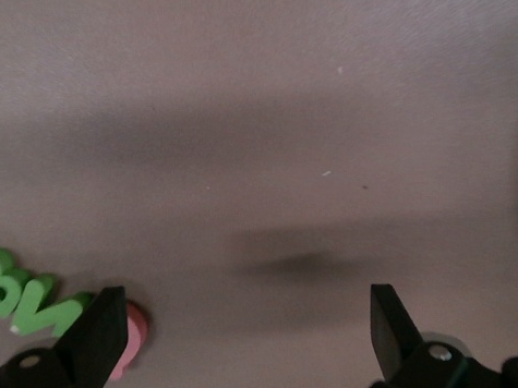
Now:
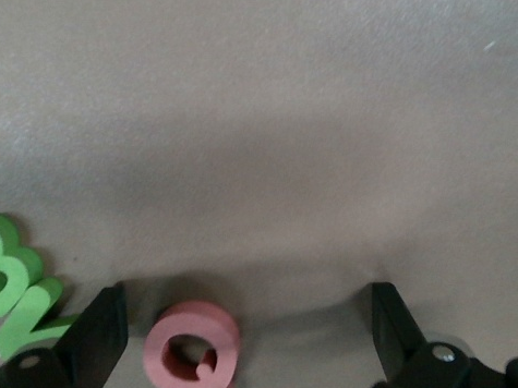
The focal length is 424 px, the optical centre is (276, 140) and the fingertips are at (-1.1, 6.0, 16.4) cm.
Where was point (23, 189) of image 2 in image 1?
[16, 231]
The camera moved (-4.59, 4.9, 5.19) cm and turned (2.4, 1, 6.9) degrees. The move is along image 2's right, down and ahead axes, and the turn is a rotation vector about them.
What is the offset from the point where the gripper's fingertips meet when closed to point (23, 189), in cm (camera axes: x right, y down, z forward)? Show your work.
Match in image 1: (16, 231)
Lens distortion: small
With the camera's turn undone = (16, 231) rotated by (-2.4, -1, -6.9) degrees = (17, 283)
Disparity in y = 283 - 189 = 94 px
Pixels from centre = 283 - 140 = 143 px
Depth = (focal length * move down - pixels from centre * move ahead) / disparity = (424 * 4.9 - 143 * 5.19) / 94 = (2077.6 - 742.17) / 94 = 1335.43 / 94 = 14.2 cm
Right of the camera = (x - centre x) * depth / focal length = (23 - 276) * 14.2 / 424 = -8.5 cm
Down from the camera = (y - centre y) * depth / focal length = (189 - 140) * 14.2 / 424 = 1.6 cm
From the fingertips = (right, down, depth) - fingertips = (-8.5, 1.6, 14.2) - (-1.1, 6.0, 16.4) = (-7.4, -4.4, -2.2) cm
Would closing now pinch that exact spot? no
